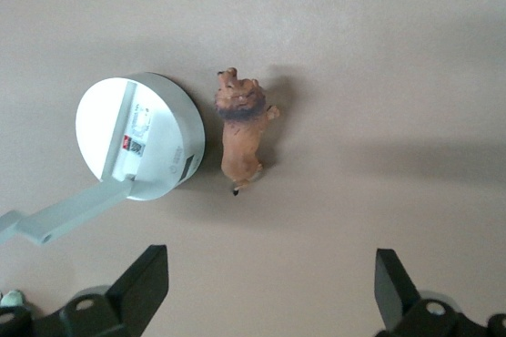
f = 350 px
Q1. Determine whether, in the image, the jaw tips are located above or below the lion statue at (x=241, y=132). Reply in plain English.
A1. The jaw tips appear below the lion statue at (x=241, y=132) in the image.

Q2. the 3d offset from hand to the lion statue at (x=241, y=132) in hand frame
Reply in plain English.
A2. 1.1 inches left, 2.2 inches up and 4.0 inches forward in the gripper frame.

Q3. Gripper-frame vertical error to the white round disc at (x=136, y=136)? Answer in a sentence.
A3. Shift 1.8 inches up to line up.

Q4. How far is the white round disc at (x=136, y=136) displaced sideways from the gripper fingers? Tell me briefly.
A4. About 5.4 inches left.

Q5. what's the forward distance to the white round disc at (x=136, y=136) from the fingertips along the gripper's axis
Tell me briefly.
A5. Estimated 6.6 inches.

